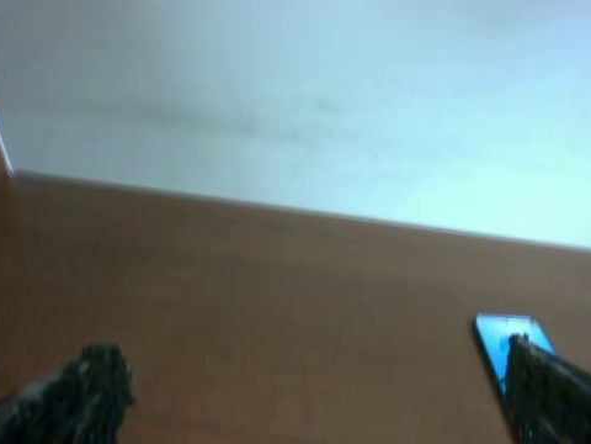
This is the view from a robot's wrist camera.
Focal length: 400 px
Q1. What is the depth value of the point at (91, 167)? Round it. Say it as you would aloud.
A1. Sixty-eight centimetres

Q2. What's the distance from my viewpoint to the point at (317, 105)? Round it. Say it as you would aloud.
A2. Fifty-seven centimetres

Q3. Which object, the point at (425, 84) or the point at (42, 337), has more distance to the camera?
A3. The point at (425, 84)

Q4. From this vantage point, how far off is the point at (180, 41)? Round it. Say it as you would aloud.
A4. Fifty-six centimetres

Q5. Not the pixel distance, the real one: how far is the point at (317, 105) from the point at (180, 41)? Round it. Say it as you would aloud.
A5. Twenty-one centimetres

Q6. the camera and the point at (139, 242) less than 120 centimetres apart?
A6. Yes

